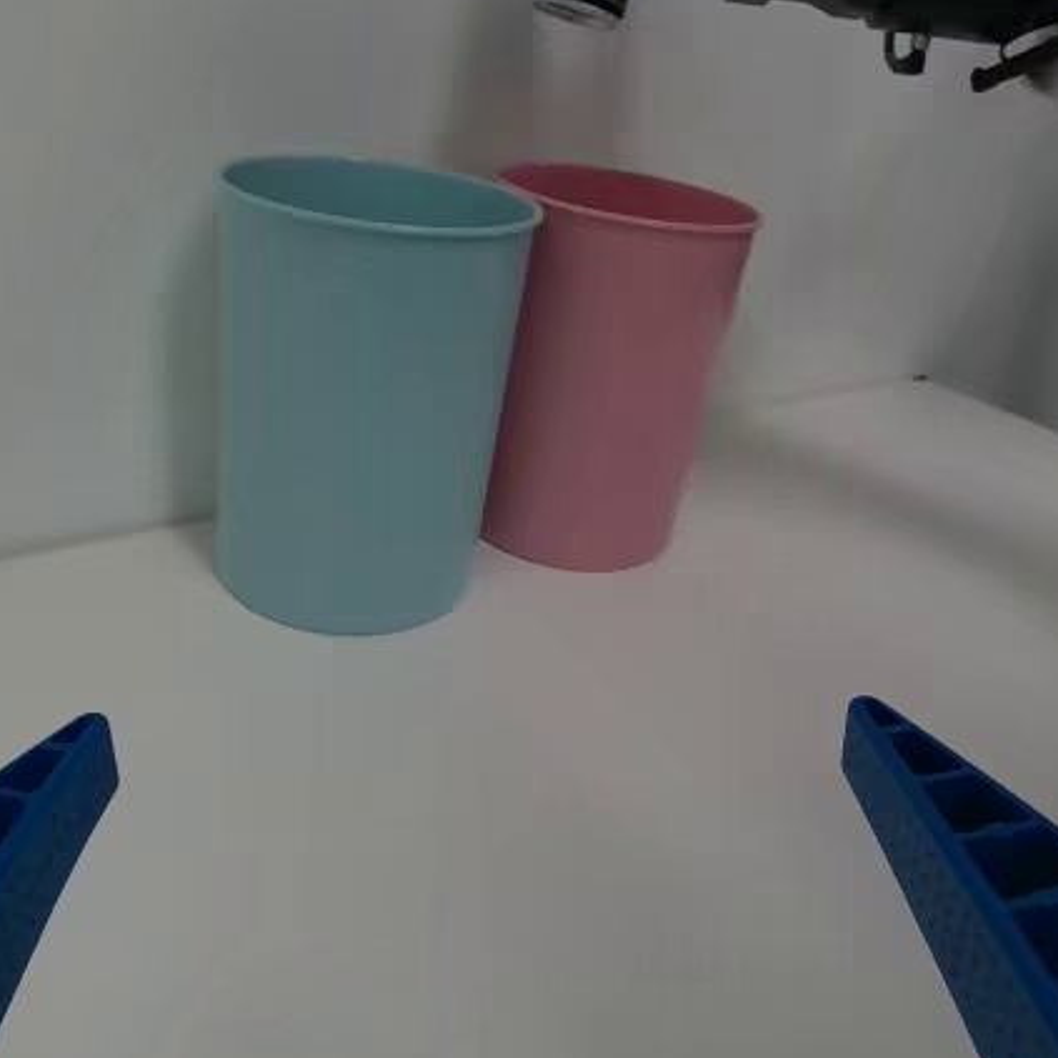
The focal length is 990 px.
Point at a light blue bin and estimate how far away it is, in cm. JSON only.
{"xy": [366, 356], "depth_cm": 42.9}
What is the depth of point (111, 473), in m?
0.543
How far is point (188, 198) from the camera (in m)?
0.511
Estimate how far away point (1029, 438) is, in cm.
89.2
